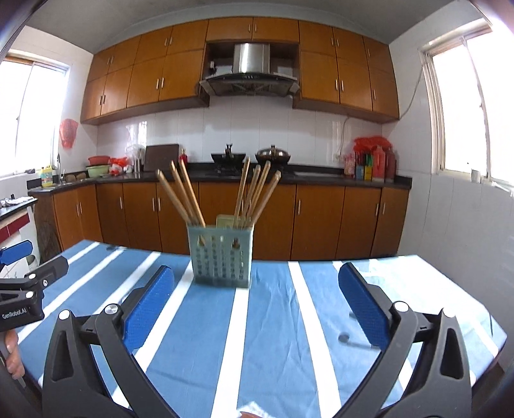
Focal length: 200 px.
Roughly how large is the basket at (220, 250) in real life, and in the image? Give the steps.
True size ≈ 15.4 cm
Edge pixels: (217, 285), (220, 215)
Apparent size = √((220 - 217)² + (285 - 215)²) = 70 px
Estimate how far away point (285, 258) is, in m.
1.63
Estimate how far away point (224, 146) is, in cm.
194.3
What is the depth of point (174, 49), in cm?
134.8
